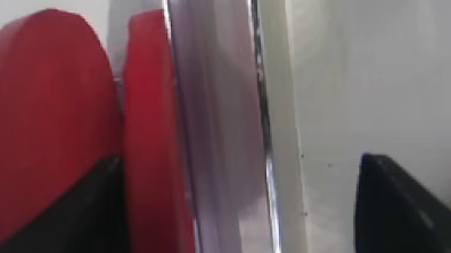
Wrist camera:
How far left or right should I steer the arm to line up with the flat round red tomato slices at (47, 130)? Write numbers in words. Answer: Left: four centimetres.
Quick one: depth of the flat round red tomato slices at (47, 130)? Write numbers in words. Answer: Twelve centimetres.
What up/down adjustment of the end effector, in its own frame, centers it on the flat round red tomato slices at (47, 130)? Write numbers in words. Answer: Up: one centimetre.
